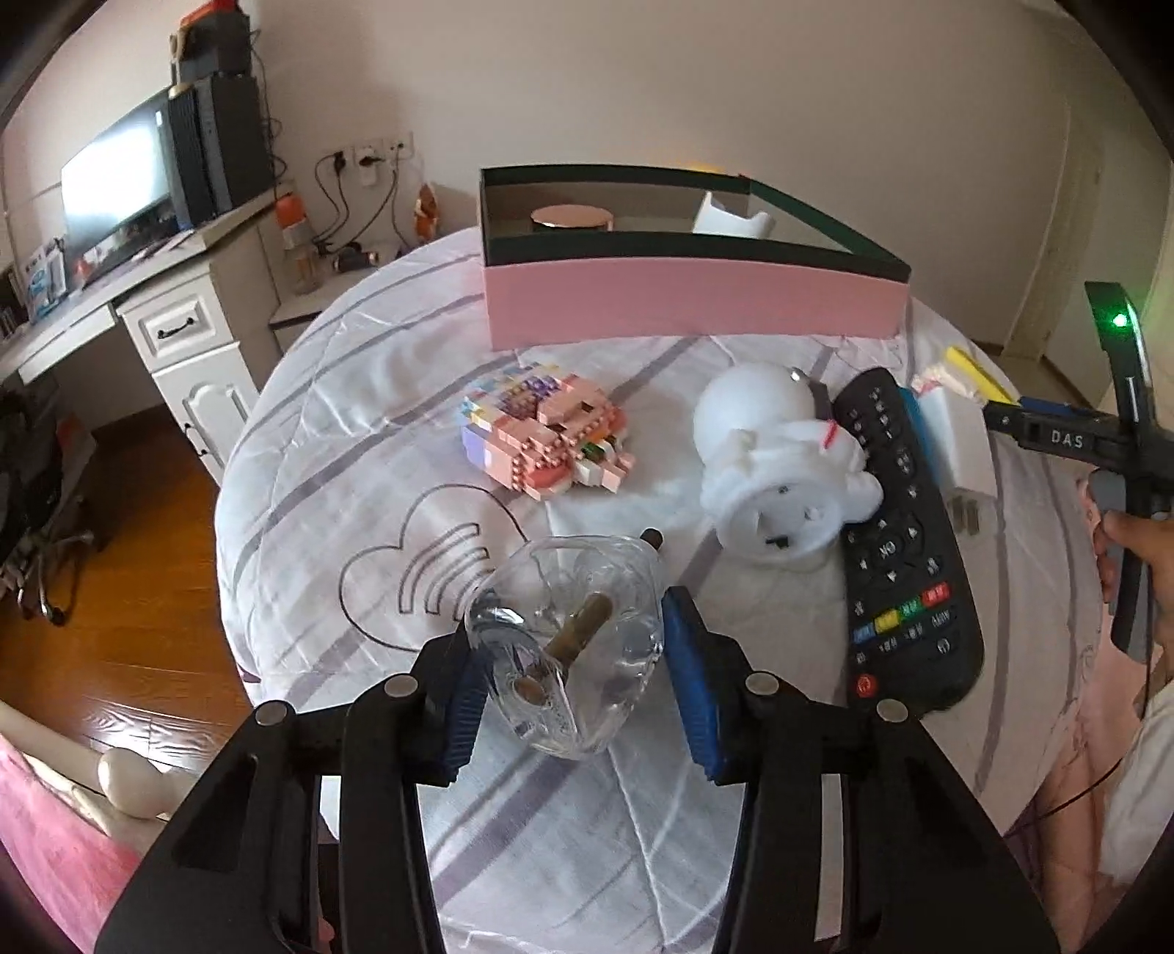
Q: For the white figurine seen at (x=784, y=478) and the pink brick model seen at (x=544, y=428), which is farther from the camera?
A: The pink brick model is further.
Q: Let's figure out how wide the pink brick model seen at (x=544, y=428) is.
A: 2.3 inches, roughly.
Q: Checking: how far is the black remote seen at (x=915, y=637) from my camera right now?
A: About 3.5 inches.
